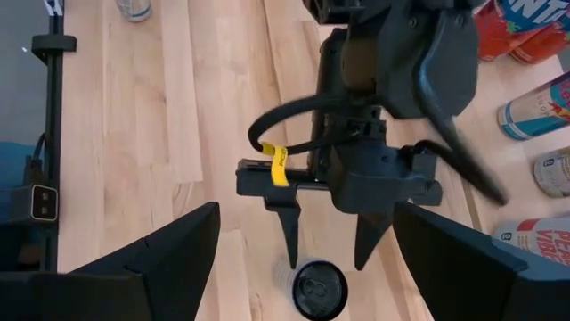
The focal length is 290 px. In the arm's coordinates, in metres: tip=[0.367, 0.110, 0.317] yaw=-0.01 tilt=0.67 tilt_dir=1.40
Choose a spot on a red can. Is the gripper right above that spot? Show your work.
Red can: pixel (549, 41)
Where the gripper would land: (260, 240)
Gap right in the image ≈ 0.341 m
Gap up in the image ≈ 0.233 m
Image right, in the arm's axes = (cos(yaw), sin(yaw)) = (cos(-0.01), sin(-0.01)) = (1.000, -0.010)
Image up, in the arm's axes = (-sin(yaw), cos(yaw)) = (0.010, 1.000)
Move = gap right × image right + gap up × image up = 0.341 × (1.000, -0.010) + 0.233 × (0.010, 1.000) = (0.343, 0.230) m
Target = tip + move = (0.367, 0.110) + (0.343, 0.230) = (0.710, 0.340) m
Distance to move = √(0.343² + 0.230²) = 0.413 m
Lined up (within 0.02 m)? 0.413 ≥ 0.02, so no
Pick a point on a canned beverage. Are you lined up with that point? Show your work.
Canned beverage: pixel (313, 285)
Where the gripper would land: (260, 240)
Gap right in the image ≈ 0.043 m
Gap up in the image ≈ -0.046 m
Image right, in the arm's axes = (cos(yaw), sin(yaw)) = (cos(-0.01), sin(-0.01)) = (1.000, -0.010)
Image up, in the arm's axes = (-sin(yaw), cos(yaw)) = (0.010, 1.000)
Move = gap right × image right + gap up × image up = 0.043 × (1.000, -0.010) + (-0.046) × (0.010, 1.000) = (0.043, -0.046) m
Target = tip + move = (0.367, 0.110) + (0.043, -0.046) = (0.410, 0.064) m
Distance to move = √(0.043² + (-0.046)²) = 0.063 m
Lined up (within 0.02 m)? 0.063 ≥ 0.02, so no
